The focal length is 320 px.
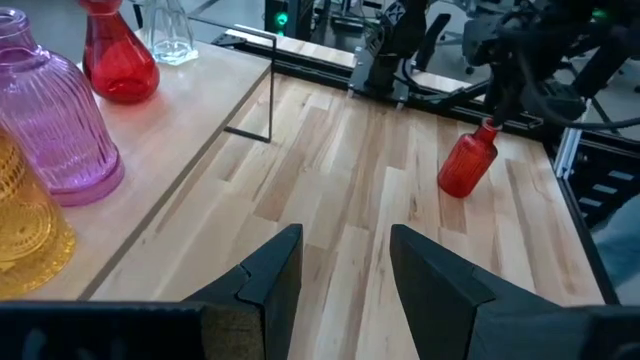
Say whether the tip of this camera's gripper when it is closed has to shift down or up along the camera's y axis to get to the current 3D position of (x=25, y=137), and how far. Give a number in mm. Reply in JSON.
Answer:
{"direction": "up", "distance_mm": 47}

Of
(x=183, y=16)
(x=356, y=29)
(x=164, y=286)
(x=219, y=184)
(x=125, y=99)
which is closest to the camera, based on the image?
(x=125, y=99)

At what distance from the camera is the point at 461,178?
0.502 metres

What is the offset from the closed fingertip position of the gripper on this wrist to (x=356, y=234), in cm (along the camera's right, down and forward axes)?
(3.7, 5.2, 33.8)

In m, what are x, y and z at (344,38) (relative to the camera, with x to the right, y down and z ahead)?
(0.189, -1.211, 2.708)

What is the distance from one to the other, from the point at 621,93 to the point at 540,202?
336.4 cm

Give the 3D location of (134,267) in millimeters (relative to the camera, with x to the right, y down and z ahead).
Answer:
(-216, 97, 370)

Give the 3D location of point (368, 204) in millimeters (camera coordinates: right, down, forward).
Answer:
(70, 33, 489)

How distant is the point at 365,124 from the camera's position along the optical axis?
63.0 centimetres

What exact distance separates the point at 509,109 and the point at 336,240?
0.275 meters

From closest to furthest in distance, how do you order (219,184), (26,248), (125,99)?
(26,248) < (125,99) < (219,184)

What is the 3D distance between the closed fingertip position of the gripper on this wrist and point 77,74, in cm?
22.3

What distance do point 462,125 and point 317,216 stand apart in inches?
16.02

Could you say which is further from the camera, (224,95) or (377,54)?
(377,54)

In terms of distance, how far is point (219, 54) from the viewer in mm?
440

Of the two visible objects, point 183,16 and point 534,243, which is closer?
point 183,16

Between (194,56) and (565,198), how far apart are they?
0.643 metres

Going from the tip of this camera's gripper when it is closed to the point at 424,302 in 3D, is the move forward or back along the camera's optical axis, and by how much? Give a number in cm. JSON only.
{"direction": "back", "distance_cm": 2.9}

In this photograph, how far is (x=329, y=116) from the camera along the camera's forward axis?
628 mm

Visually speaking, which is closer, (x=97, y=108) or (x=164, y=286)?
(x=97, y=108)

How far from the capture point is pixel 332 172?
1.720 ft

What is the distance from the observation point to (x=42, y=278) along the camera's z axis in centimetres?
20.2

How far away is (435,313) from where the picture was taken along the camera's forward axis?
0.075 m

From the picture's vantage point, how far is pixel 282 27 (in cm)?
211.1

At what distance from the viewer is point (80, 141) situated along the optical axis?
0.226 m

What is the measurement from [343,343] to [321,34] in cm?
272.2

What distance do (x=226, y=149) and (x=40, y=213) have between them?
34.5 centimetres
